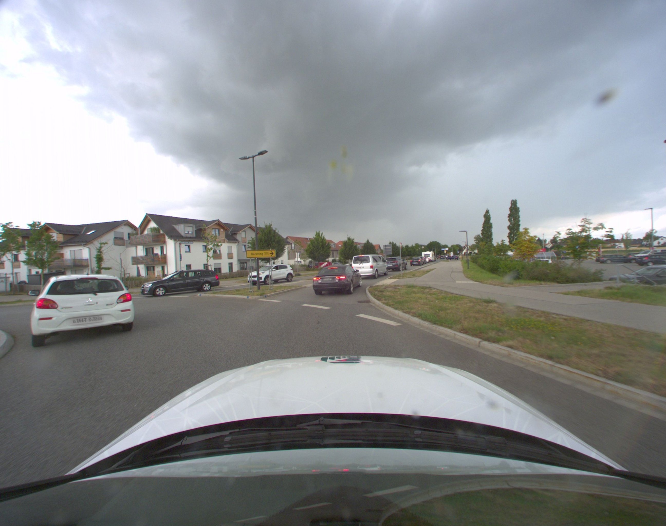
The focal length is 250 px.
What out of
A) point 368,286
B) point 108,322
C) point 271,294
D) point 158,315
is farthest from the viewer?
point 368,286

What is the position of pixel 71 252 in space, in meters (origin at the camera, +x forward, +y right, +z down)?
(36.80, -39.35, -1.37)

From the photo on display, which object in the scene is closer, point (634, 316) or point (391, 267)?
point (634, 316)

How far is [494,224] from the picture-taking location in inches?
3025

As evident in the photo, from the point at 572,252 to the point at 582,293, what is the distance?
9351 mm

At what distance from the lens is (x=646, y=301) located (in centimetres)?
698

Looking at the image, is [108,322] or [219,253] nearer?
[108,322]

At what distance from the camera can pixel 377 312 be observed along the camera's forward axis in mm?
7440

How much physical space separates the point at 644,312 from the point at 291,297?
1096 centimetres

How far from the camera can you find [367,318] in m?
6.71

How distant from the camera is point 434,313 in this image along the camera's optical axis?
6501mm

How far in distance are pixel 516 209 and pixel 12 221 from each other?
326 ft

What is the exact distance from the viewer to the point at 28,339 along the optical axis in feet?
18.5

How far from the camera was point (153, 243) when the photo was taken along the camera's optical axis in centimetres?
3545

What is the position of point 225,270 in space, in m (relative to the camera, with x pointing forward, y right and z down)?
(41.92, -18.77, 1.48)

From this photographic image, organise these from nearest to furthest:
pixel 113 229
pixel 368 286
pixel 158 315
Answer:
1. pixel 158 315
2. pixel 368 286
3. pixel 113 229

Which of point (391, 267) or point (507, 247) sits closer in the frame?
point (391, 267)

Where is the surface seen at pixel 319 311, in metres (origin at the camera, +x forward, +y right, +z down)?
(7.81, -0.56, 1.56)

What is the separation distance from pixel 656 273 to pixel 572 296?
42.0 feet

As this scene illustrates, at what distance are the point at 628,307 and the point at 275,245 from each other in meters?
28.6

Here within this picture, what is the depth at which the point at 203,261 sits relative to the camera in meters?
38.8

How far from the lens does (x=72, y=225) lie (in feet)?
131

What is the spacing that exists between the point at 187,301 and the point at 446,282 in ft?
43.9
